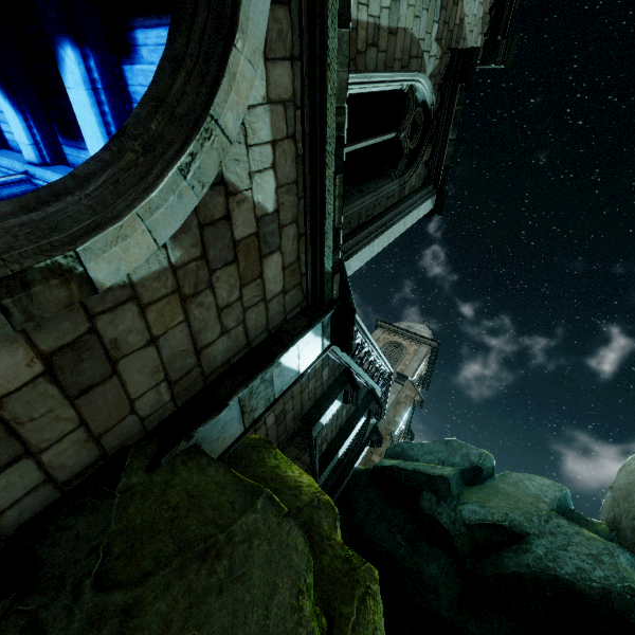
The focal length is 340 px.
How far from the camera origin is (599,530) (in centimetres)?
1019

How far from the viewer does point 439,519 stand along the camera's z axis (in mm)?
11318

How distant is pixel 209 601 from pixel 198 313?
209cm

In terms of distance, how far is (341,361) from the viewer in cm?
1013

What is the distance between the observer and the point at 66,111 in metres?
6.66

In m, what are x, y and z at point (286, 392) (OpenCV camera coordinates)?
(-0.39, 0.93, 4.24)

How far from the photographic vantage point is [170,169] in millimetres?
2277

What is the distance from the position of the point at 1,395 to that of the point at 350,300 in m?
3.56

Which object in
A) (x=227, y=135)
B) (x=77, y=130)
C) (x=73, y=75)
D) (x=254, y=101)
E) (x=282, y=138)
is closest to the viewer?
(x=227, y=135)

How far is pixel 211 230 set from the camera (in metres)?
2.87

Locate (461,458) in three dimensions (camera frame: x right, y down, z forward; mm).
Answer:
(5347, 5226, 12538)

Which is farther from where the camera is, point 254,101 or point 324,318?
point 324,318

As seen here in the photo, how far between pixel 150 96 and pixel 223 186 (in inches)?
29.6

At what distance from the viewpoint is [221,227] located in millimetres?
2948

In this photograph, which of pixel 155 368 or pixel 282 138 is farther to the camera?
pixel 282 138

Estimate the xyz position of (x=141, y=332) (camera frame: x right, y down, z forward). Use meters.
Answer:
(-1.37, 0.12, 2.65)

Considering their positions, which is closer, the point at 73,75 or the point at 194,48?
the point at 194,48

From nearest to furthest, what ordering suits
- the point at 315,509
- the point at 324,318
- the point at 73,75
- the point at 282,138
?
the point at 282,138 → the point at 315,509 → the point at 324,318 → the point at 73,75

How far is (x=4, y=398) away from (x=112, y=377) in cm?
63

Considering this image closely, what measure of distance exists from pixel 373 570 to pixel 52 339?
3454 mm

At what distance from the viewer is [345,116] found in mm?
3482

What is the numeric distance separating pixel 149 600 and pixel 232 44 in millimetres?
3614

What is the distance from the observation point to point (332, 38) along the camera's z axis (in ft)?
9.88
